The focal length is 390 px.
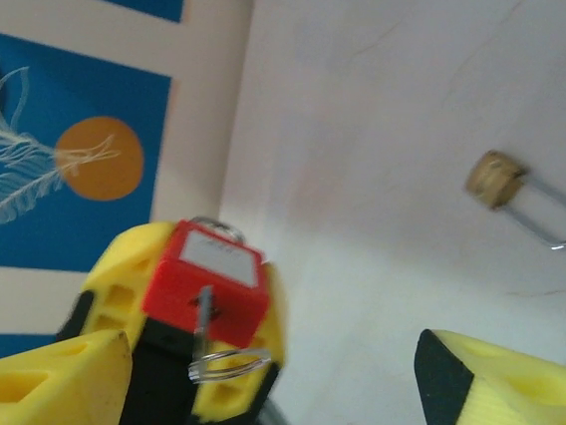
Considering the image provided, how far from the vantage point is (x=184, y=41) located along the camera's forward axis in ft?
2.58

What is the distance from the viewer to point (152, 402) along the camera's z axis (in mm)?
168

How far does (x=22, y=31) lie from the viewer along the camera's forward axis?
673mm

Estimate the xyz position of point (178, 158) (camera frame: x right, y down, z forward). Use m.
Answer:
(-0.215, -0.112, 0.800)

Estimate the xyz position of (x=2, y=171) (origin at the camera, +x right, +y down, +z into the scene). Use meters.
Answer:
(-0.504, -0.075, 0.679)

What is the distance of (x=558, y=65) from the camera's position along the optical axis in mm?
223

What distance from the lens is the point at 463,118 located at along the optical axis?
10.91 inches

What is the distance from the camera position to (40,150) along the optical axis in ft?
2.30

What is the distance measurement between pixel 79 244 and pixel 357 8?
63.5cm

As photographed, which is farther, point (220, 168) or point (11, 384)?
point (220, 168)

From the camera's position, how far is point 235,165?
74.2cm

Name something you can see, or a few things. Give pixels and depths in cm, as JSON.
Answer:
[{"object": "key", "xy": [204, 309], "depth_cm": 11.4}, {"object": "small brass padlock", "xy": [495, 180], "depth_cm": 23.5}, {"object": "red safety padlock", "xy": [206, 280], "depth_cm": 12.1}]

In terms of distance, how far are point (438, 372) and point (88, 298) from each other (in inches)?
4.70

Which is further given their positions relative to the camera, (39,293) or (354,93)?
(39,293)

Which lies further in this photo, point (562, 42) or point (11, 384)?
point (562, 42)

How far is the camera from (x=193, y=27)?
0.79m

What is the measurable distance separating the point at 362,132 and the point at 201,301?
30.5 cm

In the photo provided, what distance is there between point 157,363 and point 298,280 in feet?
0.95
